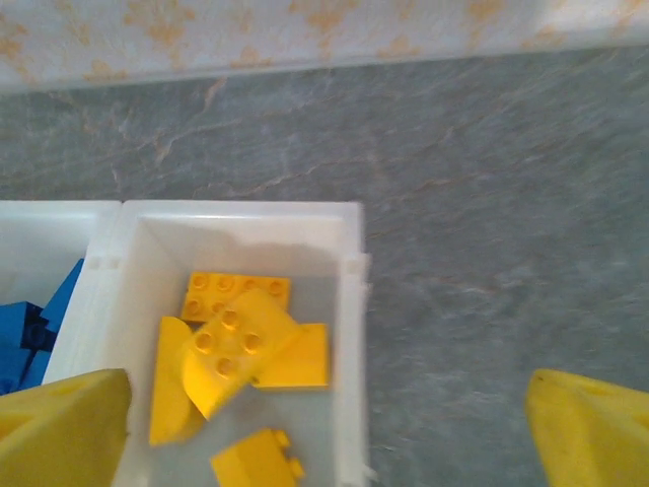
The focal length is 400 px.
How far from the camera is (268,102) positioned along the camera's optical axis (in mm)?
339

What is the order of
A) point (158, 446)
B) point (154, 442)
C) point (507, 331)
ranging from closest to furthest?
point (154, 442)
point (158, 446)
point (507, 331)

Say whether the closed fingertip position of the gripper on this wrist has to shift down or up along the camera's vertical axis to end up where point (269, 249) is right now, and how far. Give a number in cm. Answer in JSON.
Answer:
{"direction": "up", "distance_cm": 3.0}

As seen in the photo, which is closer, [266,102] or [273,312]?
[273,312]

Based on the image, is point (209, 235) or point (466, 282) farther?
point (466, 282)

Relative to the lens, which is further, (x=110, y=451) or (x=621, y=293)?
(x=621, y=293)

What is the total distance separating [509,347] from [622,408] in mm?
180

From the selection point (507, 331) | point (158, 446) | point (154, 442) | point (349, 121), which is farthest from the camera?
point (349, 121)

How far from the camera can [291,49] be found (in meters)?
0.37

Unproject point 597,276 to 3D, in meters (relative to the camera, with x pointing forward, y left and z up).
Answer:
(0.258, -0.177, -0.024)

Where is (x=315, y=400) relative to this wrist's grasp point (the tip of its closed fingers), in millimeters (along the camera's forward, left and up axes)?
(133, 8, -56)

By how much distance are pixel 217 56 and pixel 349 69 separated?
0.13m

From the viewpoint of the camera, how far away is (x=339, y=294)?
0.18 m

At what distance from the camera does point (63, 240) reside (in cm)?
22.0

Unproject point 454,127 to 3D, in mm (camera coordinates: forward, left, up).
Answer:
(320, -102, 91)

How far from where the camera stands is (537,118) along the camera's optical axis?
12.68 inches

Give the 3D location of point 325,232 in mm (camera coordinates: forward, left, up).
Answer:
(204, 2, 4)

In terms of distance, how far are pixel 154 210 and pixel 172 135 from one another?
0.15m

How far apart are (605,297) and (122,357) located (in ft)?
0.93

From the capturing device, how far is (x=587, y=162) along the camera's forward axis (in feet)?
0.98

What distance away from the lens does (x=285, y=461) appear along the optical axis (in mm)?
199

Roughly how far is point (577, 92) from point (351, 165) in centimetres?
20.8

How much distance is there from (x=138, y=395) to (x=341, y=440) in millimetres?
111

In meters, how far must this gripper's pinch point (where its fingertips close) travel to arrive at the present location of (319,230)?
0.12

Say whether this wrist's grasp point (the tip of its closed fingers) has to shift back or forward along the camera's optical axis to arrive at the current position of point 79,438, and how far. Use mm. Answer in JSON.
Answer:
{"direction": "back", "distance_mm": 18}

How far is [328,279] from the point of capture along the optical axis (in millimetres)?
255

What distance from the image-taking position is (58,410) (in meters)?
0.07
